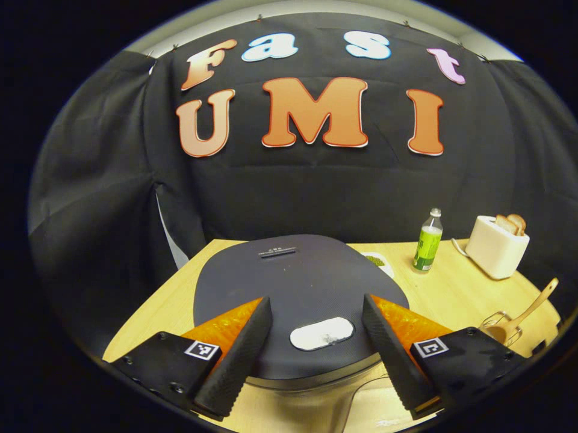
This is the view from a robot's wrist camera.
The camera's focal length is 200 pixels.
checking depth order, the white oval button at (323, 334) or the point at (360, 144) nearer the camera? the white oval button at (323, 334)
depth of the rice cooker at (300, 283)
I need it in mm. 195mm
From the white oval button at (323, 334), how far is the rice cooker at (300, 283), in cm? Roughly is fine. 8cm
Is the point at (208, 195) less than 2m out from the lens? yep
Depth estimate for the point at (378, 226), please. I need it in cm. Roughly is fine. 70cm
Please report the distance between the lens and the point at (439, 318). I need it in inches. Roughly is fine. 11in
